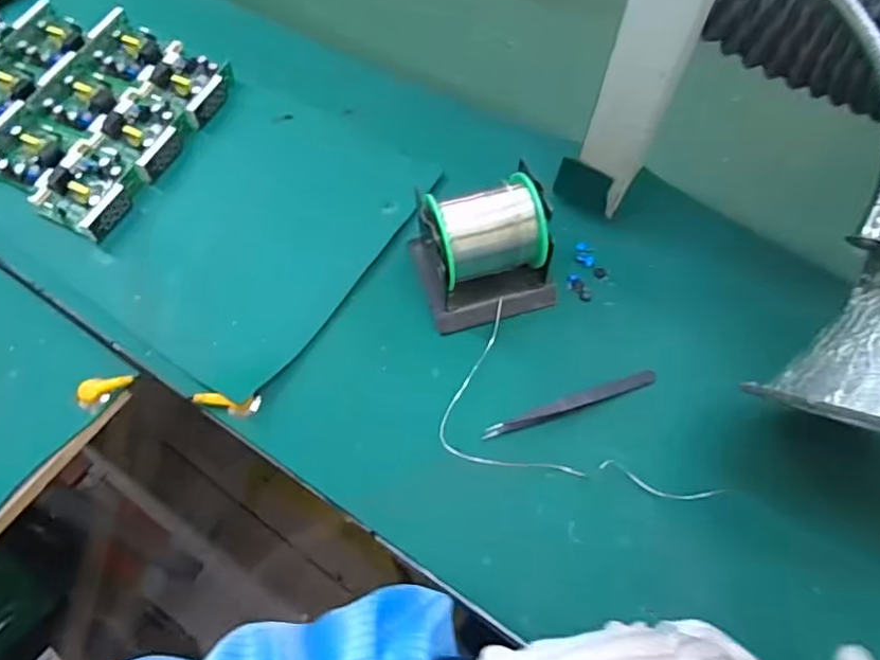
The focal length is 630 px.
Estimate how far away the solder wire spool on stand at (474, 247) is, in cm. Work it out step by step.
Edge pixels: (429, 193), (475, 327)
Real span across the view ≈ 10.2 cm
Span in pixels = √((475 - 429)² + (327 - 193)²) = 142 px
Depth = focal length · real span / span in pixels = 630 · 10.2 / 142 = 45.3 cm
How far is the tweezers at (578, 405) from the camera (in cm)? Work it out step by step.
Edge pixels: (483, 435), (655, 375)
Real span across the view ≈ 12.6 cm
Span in pixels = √((655 - 483)² + (435 - 375)²) = 182 px
Depth = focal length · real span / span in pixels = 630 · 12.6 / 182 = 43.6 cm
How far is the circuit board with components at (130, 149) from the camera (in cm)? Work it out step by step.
Edge pixels: (183, 47), (37, 211)
Real span across the view ≈ 19.4 cm
Span in pixels = √((183 - 37)² + (211 - 47)²) = 220 px
Depth = focal length · real span / span in pixels = 630 · 19.4 / 220 = 55.6 cm
